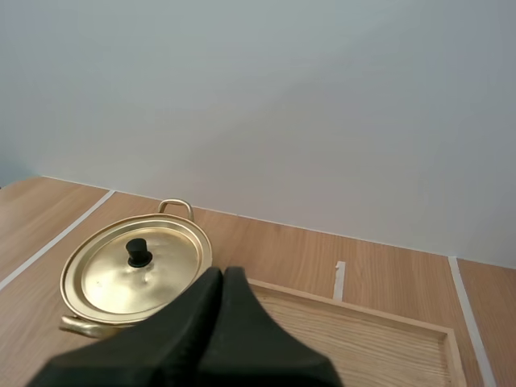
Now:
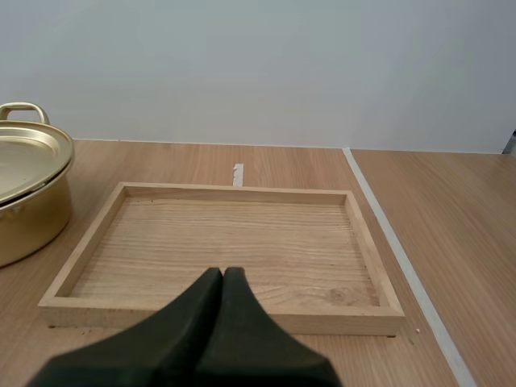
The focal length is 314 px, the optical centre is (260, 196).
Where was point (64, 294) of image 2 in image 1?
out of view
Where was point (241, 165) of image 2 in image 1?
[343, 264]
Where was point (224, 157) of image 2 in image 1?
[328, 250]
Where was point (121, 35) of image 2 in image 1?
[256, 142]
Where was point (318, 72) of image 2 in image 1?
[434, 190]
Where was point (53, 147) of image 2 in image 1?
[197, 247]
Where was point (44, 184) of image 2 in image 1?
hidden
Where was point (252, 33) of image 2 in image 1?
[373, 152]
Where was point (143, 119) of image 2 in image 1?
[260, 203]
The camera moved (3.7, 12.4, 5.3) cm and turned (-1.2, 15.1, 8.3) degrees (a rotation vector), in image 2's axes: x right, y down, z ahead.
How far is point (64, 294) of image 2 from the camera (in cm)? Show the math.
Match in image 1: out of view, so can't triangulate
Estimated depth ≈ 23.4 cm
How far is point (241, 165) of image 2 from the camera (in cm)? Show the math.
Match in image 1: (343, 264)
Lens distortion: small
Without the rotation = (343, 264) rotated by (1.2, -15.1, -8.3) degrees = (267, 248)
Shift in y = 248 - 165 = 83 px
Pixels from centre = 248 - 196 = 52 px
Depth = (focal length · move down - pixels from centre · move ahead) / shift = (314 · 12.4 - 52 · 5.3) / 83 = (3893.6 - 275.6) / 83 = 3618 / 83 = 43.6 cm
